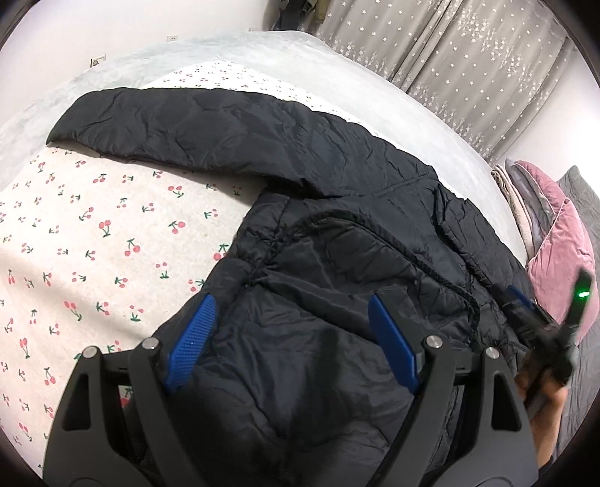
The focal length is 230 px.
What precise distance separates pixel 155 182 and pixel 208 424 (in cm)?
20.9

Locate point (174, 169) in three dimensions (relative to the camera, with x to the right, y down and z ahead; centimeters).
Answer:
(-12.2, -7.1, 21.2)

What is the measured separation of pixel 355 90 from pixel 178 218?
2.192ft

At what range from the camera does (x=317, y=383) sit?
12.0 cm

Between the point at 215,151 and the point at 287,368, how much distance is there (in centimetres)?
20.0

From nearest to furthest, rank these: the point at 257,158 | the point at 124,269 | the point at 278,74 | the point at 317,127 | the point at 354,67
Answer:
the point at 124,269 → the point at 257,158 → the point at 317,127 → the point at 278,74 → the point at 354,67

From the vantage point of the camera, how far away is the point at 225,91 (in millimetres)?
276

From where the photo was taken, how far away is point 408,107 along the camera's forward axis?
770 mm

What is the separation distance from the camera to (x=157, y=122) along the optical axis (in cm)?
21.7

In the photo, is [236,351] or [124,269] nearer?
[236,351]

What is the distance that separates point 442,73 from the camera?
1.387 metres

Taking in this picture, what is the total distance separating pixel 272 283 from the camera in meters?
0.149

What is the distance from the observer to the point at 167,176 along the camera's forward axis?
205 millimetres

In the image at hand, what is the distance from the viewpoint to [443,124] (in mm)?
962

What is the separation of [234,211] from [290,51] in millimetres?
826

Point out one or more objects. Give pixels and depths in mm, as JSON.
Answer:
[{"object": "large black puffer jacket", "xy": [337, 232], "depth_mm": 159}, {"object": "pale blue blanket", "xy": [262, 49], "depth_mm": 580}]

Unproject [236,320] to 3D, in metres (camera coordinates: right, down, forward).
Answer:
(-0.034, 0.051, 0.133)

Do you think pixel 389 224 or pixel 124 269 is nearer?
pixel 124 269
